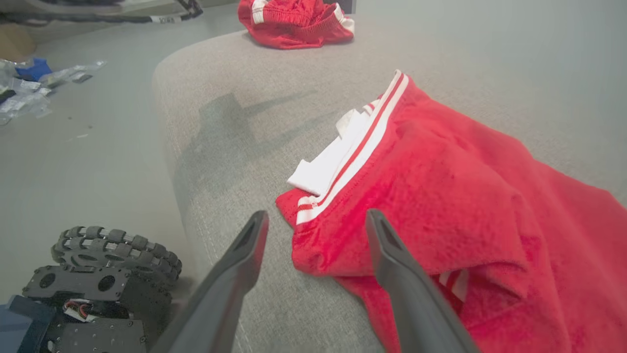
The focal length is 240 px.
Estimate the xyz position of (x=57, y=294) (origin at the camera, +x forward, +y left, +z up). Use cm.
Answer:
(25.6, 28.5, -11.0)

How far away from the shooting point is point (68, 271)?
0.27 m

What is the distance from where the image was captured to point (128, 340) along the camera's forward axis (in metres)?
0.26

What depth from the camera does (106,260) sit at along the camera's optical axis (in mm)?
284

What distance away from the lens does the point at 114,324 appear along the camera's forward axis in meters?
0.26

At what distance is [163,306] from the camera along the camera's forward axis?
318 mm

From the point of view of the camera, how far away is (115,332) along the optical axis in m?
0.26

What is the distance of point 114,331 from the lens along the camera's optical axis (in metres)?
0.26

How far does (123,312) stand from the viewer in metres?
0.27

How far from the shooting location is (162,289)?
0.32 m

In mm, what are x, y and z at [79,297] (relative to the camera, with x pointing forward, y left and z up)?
(261, 263, -114)

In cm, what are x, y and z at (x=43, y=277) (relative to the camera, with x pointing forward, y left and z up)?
(26.3, 31.0, -9.3)
